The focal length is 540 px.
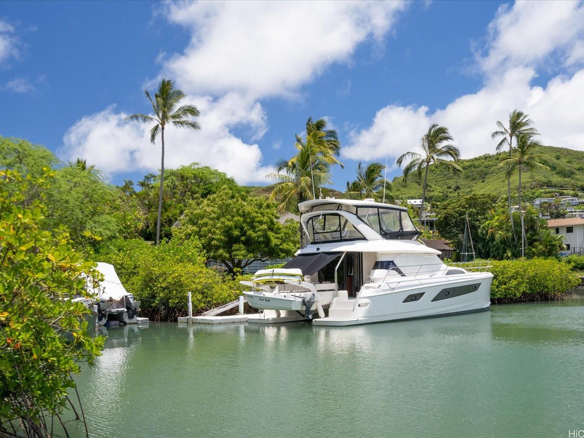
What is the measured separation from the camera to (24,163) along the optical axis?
24.0 metres

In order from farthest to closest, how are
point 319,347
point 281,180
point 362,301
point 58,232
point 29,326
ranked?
point 281,180 → point 362,301 → point 319,347 → point 58,232 → point 29,326

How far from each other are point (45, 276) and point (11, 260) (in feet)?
1.56

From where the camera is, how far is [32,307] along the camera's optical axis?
17.8 ft

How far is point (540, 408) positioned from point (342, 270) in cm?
1270

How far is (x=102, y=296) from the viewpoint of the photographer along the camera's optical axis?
1988 cm

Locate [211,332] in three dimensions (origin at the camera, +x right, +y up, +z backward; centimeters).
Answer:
(-277, -392, -1881)

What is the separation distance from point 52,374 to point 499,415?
6297 millimetres

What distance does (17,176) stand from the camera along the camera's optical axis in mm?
6379

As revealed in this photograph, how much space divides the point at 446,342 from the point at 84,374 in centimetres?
938

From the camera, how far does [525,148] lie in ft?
135

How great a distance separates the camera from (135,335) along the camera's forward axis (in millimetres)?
18837

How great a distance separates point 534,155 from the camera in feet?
134

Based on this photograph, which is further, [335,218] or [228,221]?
[228,221]

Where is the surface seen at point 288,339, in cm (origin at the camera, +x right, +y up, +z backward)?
(-10, -372, -1680)

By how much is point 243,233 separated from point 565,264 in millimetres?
18947

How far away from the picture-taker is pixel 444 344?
48.2 feet

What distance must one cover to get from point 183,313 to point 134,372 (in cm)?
1038

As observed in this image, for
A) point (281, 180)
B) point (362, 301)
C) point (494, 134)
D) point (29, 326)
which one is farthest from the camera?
point (494, 134)

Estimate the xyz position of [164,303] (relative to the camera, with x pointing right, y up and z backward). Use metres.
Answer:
(-5.37, -3.54, -22.95)

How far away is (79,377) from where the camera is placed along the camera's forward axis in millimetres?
11878

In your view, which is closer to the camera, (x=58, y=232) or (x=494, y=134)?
(x=58, y=232)

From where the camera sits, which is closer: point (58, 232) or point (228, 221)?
point (58, 232)
